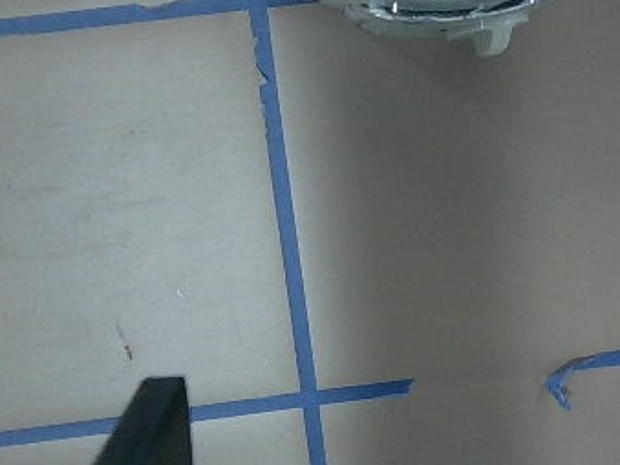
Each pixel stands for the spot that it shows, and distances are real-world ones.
From the point at (244,454) to the point at (295,8) it is 27 cm.
In this image, the depth of the point at (458,374) is roughly 52 cm.
The point at (295,8) appears at a camera distance of 47 cm.
The estimated depth of the point at (308,286) from the camera is 51 cm.
The depth of the point at (244,454) is 54 cm.
The point at (516,141) has a depth from the camera of 48 cm.
